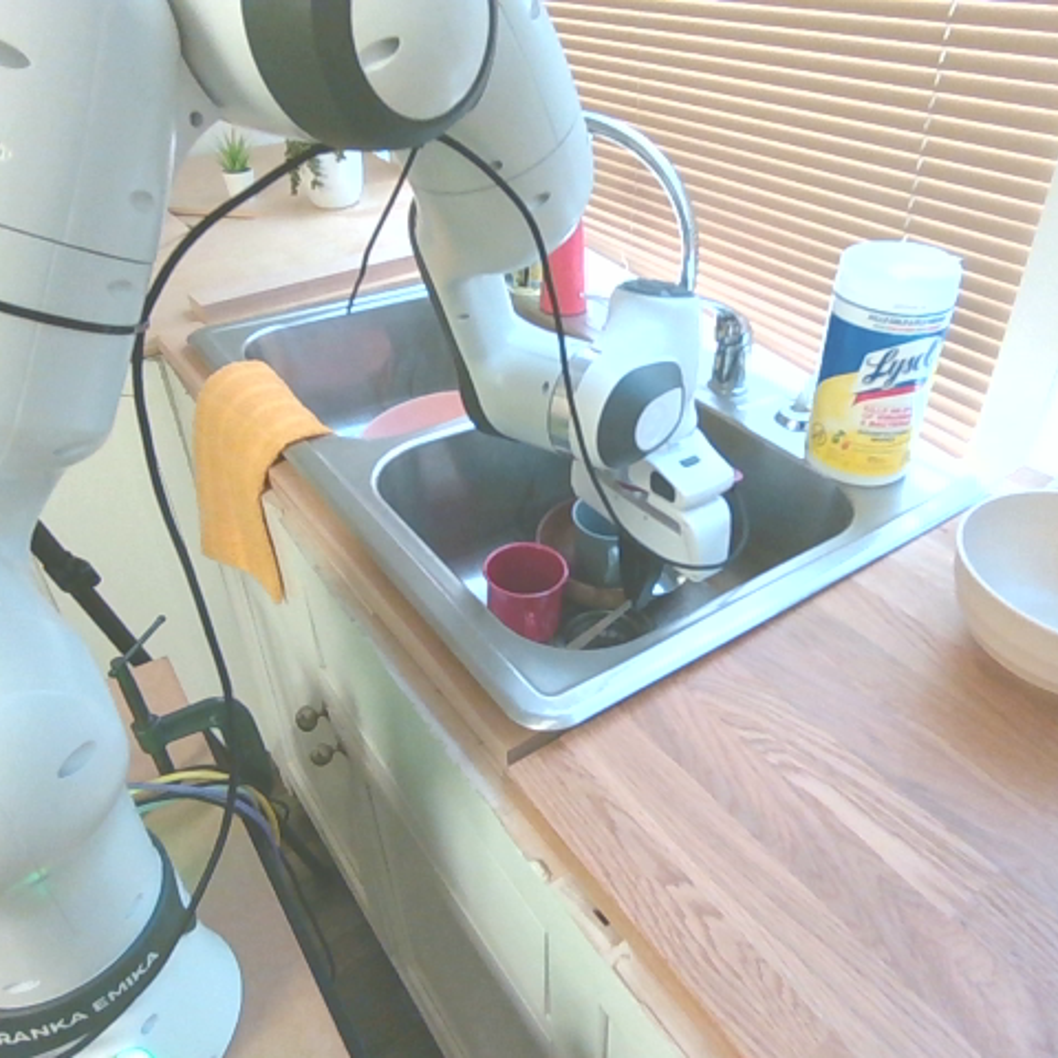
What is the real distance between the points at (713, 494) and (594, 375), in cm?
17.1
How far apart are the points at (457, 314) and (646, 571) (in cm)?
35.1
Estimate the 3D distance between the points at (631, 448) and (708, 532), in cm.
13.8
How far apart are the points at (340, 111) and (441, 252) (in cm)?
23.3
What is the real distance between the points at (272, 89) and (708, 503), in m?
0.525
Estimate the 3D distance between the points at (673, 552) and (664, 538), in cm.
1.5
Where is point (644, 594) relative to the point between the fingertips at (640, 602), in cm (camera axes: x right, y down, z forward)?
0.3, -1.1, -2.0
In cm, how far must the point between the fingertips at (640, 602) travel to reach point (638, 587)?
3.5
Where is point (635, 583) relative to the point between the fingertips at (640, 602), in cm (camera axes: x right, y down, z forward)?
-0.7, -2.3, -2.8
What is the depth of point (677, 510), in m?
0.760
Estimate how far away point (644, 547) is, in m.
0.853
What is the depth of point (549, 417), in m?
0.677
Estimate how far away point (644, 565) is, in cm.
86.4
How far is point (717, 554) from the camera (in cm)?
78.2
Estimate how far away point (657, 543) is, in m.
0.818
